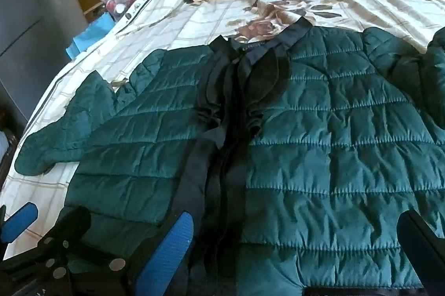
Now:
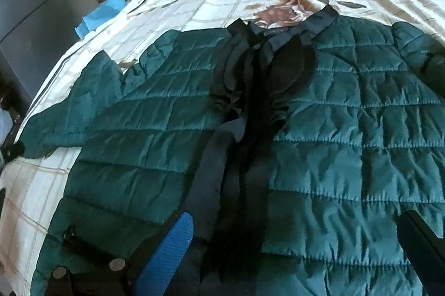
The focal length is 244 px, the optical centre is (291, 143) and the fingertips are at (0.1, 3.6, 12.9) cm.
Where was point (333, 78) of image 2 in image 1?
[305, 85]
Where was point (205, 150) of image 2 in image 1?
[190, 157]
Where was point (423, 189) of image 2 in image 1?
[389, 180]
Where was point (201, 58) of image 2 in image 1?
[186, 75]
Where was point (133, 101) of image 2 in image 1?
[125, 117]
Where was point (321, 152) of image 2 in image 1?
[292, 152]
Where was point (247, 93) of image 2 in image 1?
[226, 105]
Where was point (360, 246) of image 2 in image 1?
[328, 233]
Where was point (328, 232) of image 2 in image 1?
[298, 221]
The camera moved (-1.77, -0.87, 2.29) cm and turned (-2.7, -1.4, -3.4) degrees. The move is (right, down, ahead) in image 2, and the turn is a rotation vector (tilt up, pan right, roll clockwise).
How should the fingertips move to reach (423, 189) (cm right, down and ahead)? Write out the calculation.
Match in image 1: (389, 180)
Lens distortion: too large to triangulate
Depth by eye ≈ 16.5 cm
Right of the camera ≈ 10.1 cm
Down from the camera ≈ 3.5 cm
From the fingertips = (right, down, depth) - fingertips = (10.1, 3.5, 16.5) - (0.1, 3.6, 12.9) = (10.0, -0.1, 3.6) cm
Would closing now pinch that exact spot? no
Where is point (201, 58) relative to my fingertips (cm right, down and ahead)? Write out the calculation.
Match in image 1: (186, 75)
Lens distortion: too large to triangulate
Depth by eye ≈ 29.6 cm
Right of the camera ≈ -12.0 cm
Down from the camera ≈ -11.4 cm
From the fingertips = (right, down, depth) - fingertips = (-12.0, -11.4, 29.6) - (0.1, 3.6, 12.9) = (-12.1, -15.0, 16.7) cm
Would closing now pinch that exact spot? no
